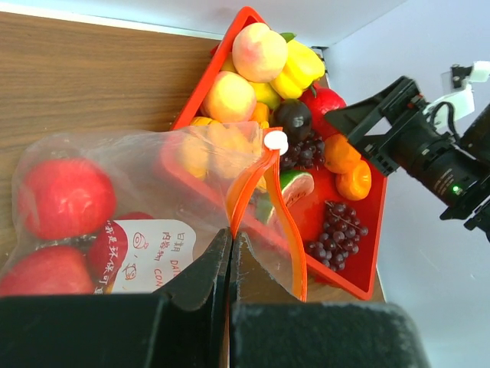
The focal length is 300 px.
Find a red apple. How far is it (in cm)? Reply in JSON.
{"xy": [53, 270], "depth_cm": 23.9}
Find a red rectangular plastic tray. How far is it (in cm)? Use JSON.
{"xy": [356, 279], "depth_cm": 53.4}
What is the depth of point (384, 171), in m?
0.431
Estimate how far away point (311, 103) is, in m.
0.471
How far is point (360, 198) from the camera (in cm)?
59.4
